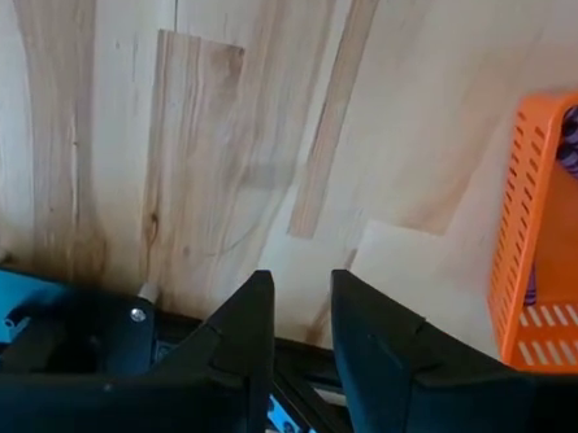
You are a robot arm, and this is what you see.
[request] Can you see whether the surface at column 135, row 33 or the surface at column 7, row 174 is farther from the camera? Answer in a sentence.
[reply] I think the surface at column 7, row 174.
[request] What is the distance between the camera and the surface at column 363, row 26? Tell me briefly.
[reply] Roughly 0.198 m from the viewpoint.
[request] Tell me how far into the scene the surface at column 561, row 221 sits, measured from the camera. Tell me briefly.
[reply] Around 0.237 m.
